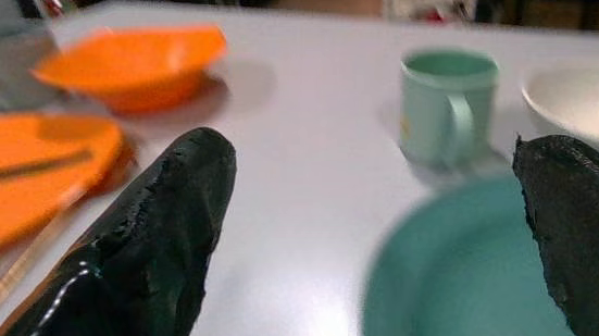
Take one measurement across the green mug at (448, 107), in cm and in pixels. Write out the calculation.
True size ~ 6.9 cm
Opposite edges: (402, 106), (491, 109)
Apparent size = sqrt((491 - 402)**2 + (109 - 106)**2) = 89 px
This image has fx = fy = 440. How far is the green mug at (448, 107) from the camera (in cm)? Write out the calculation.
Depth = focal length * true size / apparent size = 440 * 6.9 / 89 = 34.1 cm
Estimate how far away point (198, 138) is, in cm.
8.8
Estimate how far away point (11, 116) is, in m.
0.426
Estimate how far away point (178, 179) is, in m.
0.073
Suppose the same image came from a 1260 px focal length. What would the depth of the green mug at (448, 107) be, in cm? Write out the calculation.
Depth = focal length * true size / apparent size = 1260 * 6.9 / 89 = 97.7 cm
